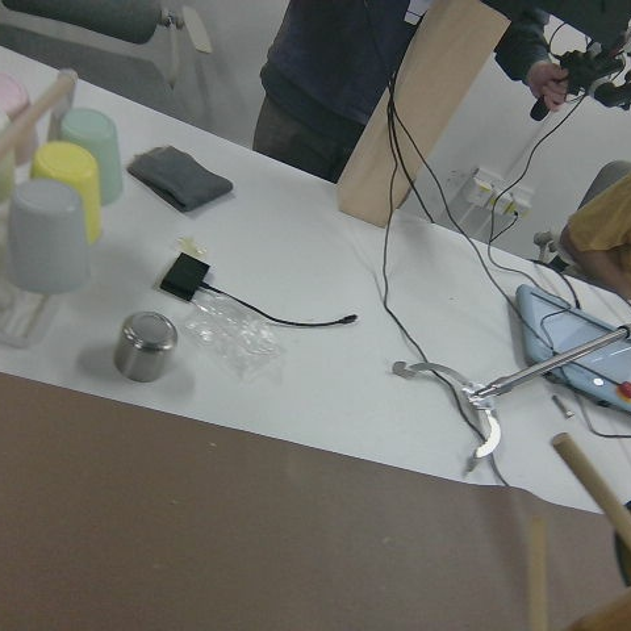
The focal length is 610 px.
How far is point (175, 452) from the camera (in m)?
0.483
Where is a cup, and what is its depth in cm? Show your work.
Location: (46, 224)
Opposite edges: (47, 179), (47, 293)
Span in pixels = 293 − 179 = 114 px
True span ≈ 10.4 cm
Distance = focal length × true span ÷ span in pixels = 610 × 10.4 ÷ 114 = 55.6 cm
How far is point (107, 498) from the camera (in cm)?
43.3
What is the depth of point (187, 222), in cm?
86.8
